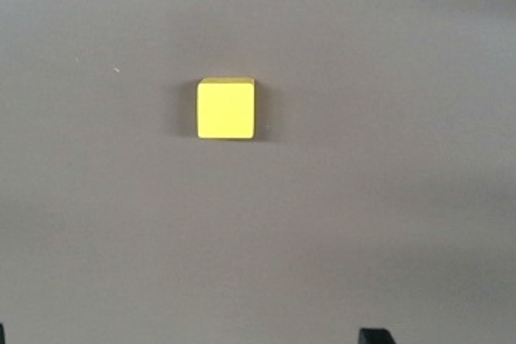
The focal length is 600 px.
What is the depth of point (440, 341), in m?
0.61
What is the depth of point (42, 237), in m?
0.62
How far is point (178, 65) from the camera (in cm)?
57.7
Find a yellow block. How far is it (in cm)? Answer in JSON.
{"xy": [225, 99], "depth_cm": 53.0}
